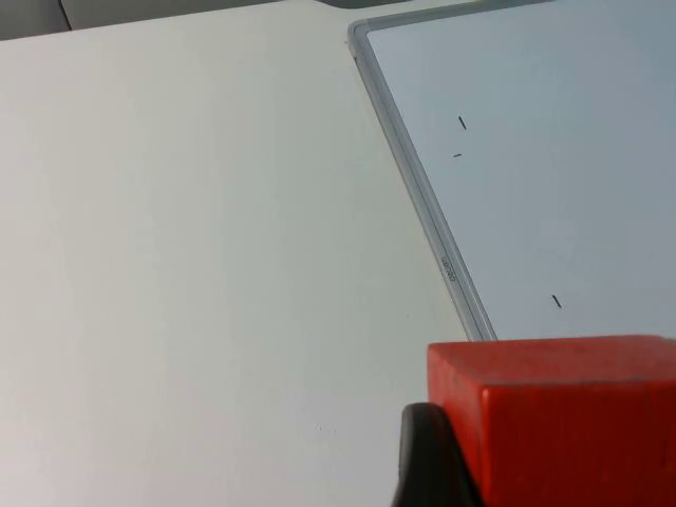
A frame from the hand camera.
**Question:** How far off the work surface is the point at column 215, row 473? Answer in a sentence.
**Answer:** The point at column 215, row 473 is 0.0 centimetres above the work surface.

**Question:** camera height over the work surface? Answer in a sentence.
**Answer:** The lens's height over the work surface is 42.0 centimetres.

